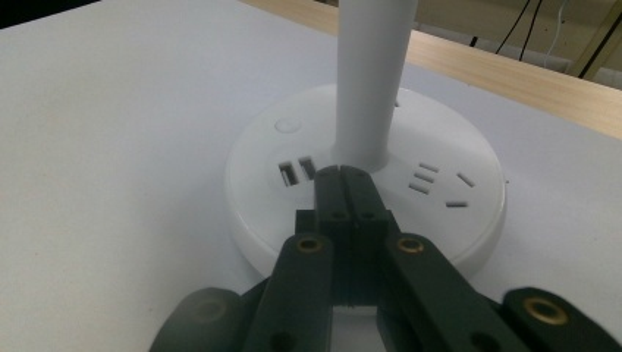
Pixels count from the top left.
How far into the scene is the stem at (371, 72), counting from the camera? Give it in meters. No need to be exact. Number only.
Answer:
0.10
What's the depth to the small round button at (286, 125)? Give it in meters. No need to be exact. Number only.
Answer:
0.15
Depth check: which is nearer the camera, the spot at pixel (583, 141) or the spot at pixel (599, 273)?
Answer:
spot at pixel (599, 273)
